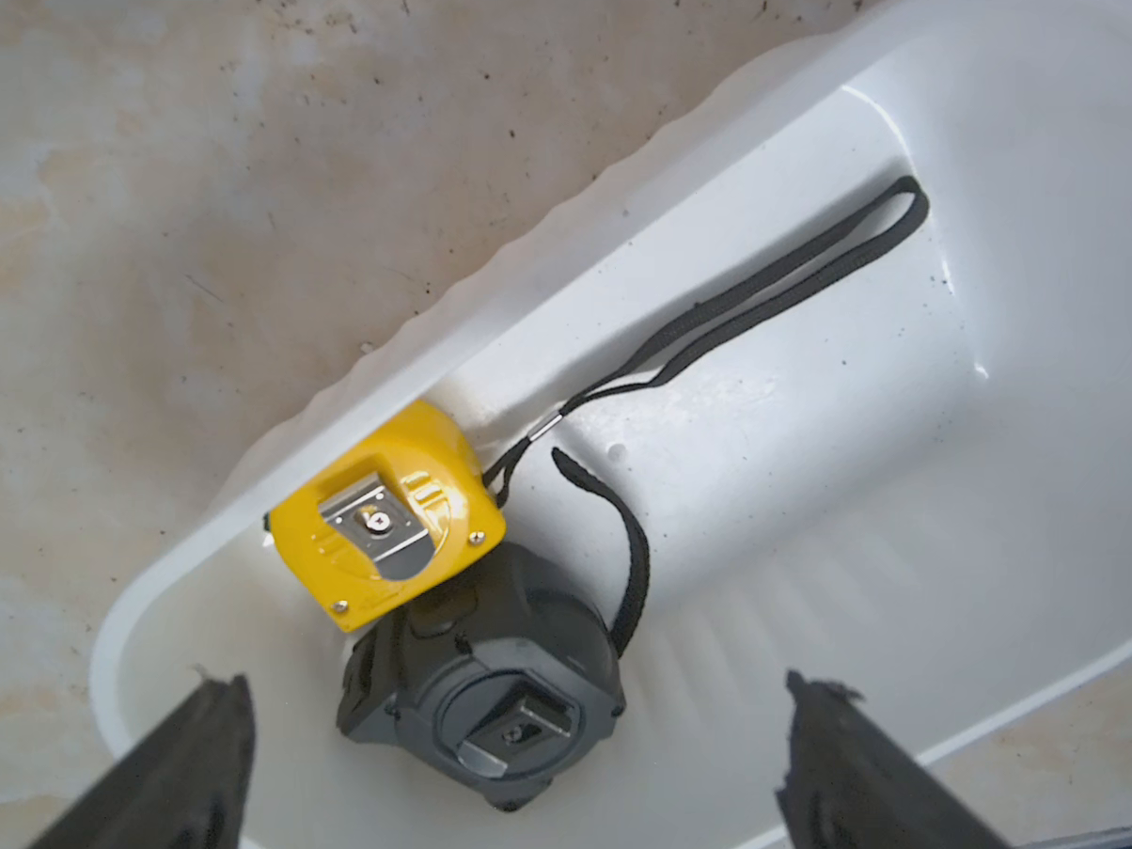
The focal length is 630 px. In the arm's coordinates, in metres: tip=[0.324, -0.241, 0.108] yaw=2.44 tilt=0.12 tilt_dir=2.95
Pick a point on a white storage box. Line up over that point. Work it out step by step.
White storage box: pixel (953, 479)
Where the gripper would land: (461, 395)
Offset right in the image ≈ 0.147 m
Offset up in the image ≈ -0.028 m
Image right, in the arm's axes = (cos(yaw), sin(yaw)) = (cos(2.44), sin(2.44)) = (-0.764, 0.645)
Image up, in the arm's axes = (-sin(yaw), cos(yaw)) = (-0.645, -0.764)
Move = offset right * image right + offset up * image up = 0.147 * (-0.764, 0.645) + (-0.028) * (-0.645, -0.764) = (-0.094, 0.116) m
Target = tip + move = (0.324, -0.241) + (-0.094, 0.116) = (0.230, -0.125) m
Distance to move = sqrt((-0.094)^2 + 0.116^2) = 0.149 m
Already lined up (within 0.02 m)? 0.149 >= 0.02, so no
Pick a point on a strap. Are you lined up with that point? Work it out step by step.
Strap: pixel (884, 241)
Where the gripper would land: (461, 395)
Offset right in the image ≈ 0.113 m
Offset up in the image ≈ 0.040 m
Image right, in the arm's axes = (cos(yaw), sin(yaw)) = (cos(2.44), sin(2.44)) = (-0.764, 0.645)
Image up, in the arm's axes = (-sin(yaw), cos(yaw)) = (-0.645, -0.764)
Move = offset right * image right + offset up * image up = 0.113 * (-0.764, 0.645) + 0.040 * (-0.645, -0.764) = (-0.112, 0.042) m
Target = tip + move = (0.324, -0.241) + (-0.112, 0.042) = (0.212, -0.199) m
Distance to move = sqrt((-0.112)^2 + 0.042^2) = 0.120 m
Lined up (within 0.02 m)? 0.120 >= 0.02, so no
